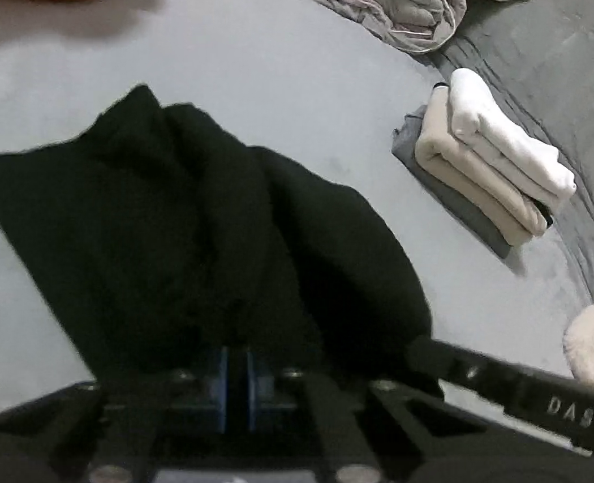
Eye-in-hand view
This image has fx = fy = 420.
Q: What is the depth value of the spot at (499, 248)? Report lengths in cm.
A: 50.2cm
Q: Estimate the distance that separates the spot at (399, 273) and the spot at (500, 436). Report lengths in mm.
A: 157mm
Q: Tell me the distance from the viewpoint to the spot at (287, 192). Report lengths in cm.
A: 22.9cm
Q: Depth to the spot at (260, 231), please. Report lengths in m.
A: 0.203m
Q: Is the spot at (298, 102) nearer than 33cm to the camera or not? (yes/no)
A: no
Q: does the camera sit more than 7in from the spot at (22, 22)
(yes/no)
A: yes
